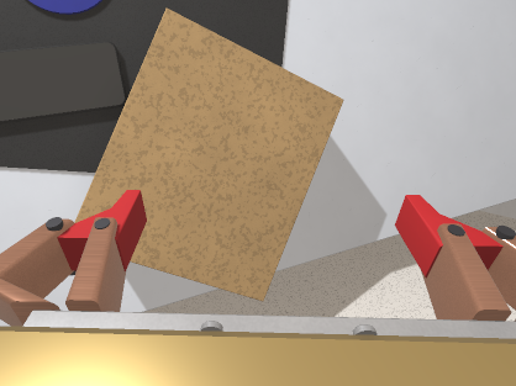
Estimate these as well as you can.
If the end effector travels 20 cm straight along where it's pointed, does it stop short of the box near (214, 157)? no
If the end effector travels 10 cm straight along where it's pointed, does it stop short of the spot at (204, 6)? yes
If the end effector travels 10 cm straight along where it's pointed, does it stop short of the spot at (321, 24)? yes
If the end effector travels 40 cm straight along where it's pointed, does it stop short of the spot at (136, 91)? no
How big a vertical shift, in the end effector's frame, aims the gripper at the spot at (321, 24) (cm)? 1.9 cm up
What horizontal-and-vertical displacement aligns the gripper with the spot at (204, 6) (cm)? 6.0 cm left, 4.1 cm up
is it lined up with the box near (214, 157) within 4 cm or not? no
